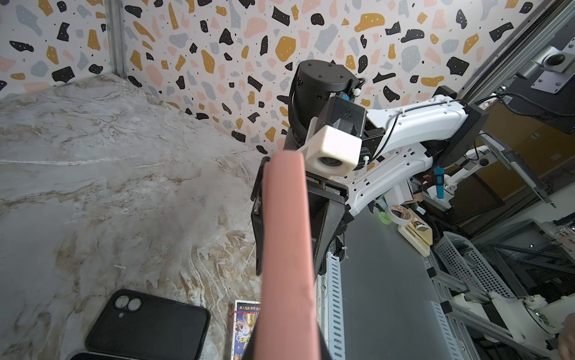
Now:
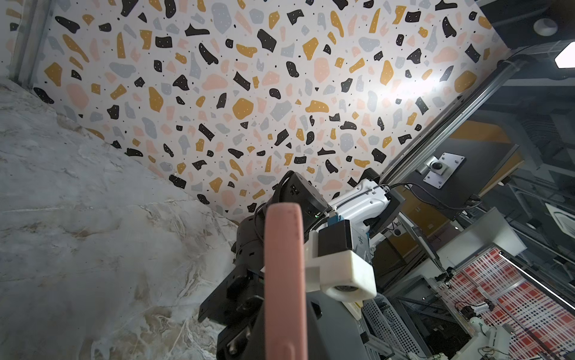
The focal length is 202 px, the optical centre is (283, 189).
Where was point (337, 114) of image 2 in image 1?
[396, 24]
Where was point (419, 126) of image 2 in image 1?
[528, 5]
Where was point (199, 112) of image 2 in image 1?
[246, 63]
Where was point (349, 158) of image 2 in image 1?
[414, 79]
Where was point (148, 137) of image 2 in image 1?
[209, 99]
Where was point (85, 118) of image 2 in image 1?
[164, 94]
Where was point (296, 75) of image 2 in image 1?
out of view
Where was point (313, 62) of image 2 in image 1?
out of view
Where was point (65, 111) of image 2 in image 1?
[150, 90]
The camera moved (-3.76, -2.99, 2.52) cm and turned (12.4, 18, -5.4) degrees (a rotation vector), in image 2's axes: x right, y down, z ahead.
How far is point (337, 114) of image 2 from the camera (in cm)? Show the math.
Match in image 1: (396, 24)
Lens distortion: small, but non-square pixels can throw off triangulation
Depth by eye: about 66.5 cm
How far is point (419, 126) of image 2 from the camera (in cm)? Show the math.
Match in image 1: (528, 5)
Lens distortion: small, but non-square pixels can throw off triangulation
Depth by eye: about 69.4 cm
